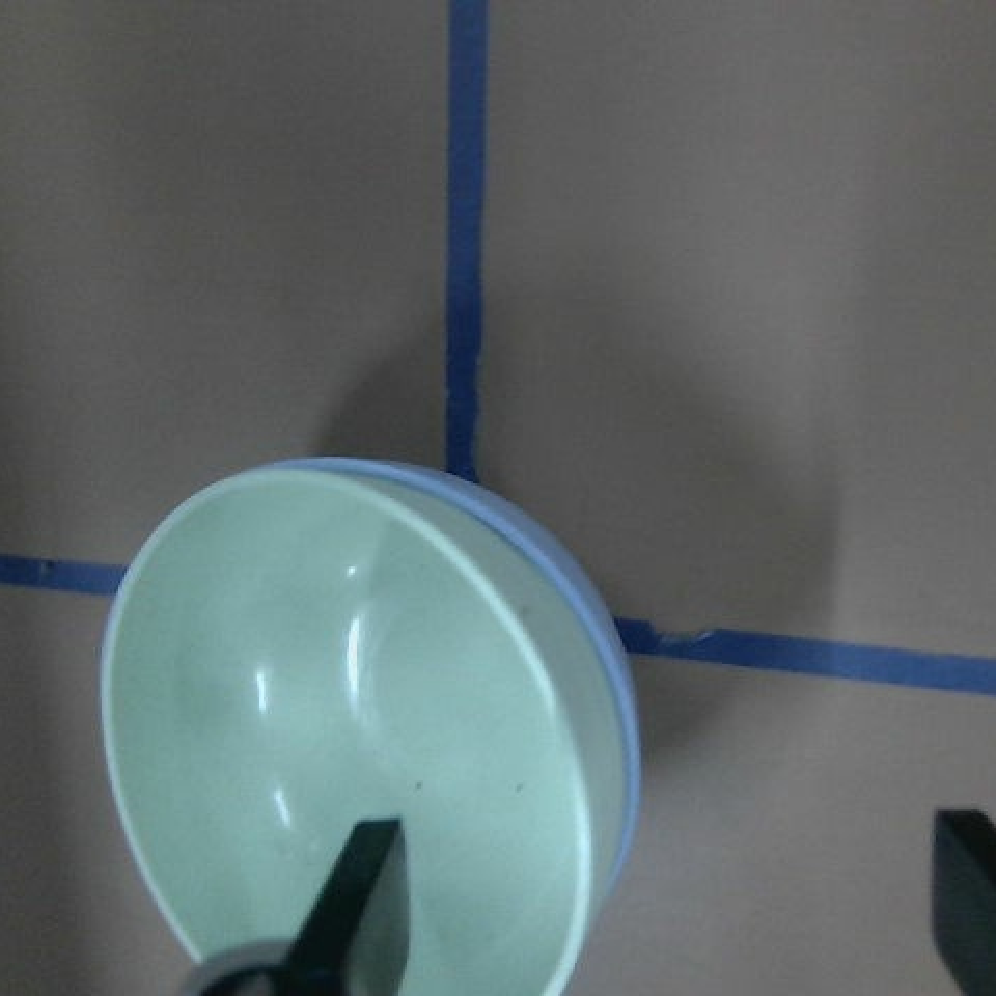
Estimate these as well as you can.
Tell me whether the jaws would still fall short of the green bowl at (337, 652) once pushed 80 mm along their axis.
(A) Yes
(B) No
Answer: A
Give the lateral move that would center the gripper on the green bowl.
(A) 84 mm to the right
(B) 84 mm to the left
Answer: B
